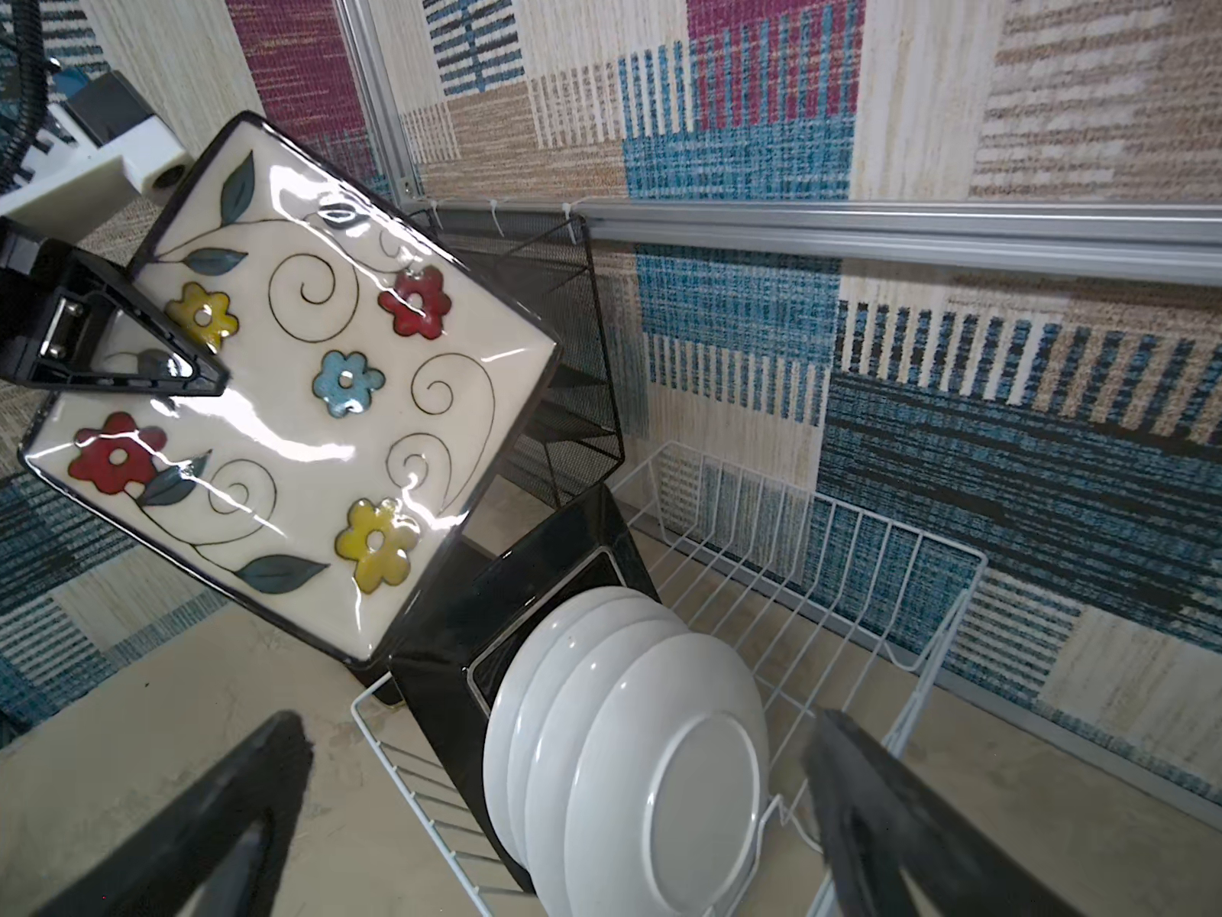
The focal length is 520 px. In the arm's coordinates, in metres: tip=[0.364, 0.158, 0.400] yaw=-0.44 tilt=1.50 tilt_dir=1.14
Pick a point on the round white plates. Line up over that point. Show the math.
Round white plates: at (625, 755)
Going straight down, the gripper lands: below the image
Error right in the image ≈ 0.013 m
Error up in the image ≈ 0.122 m
Image right, in the arm's axes = (cos(yaw), sin(yaw)) = (cos(-0.44), sin(-0.44)) = (0.905, -0.426)
Image up, in the arm's axes = (-sin(yaw), cos(yaw)) = (0.426, 0.905)
Move = error right × image right + error up × image up = 0.013 × (0.905, -0.426) + 0.122 × (0.426, 0.905) = (0.064, 0.105) m
Target = tip + move = (0.364, 0.158) + (0.064, 0.105) = (0.428, 0.263) m
Length of the move = √(0.064² + 0.105²) = 0.123 m
Already lined up (within 0.02 m)? 0.123 ≥ 0.02, so no
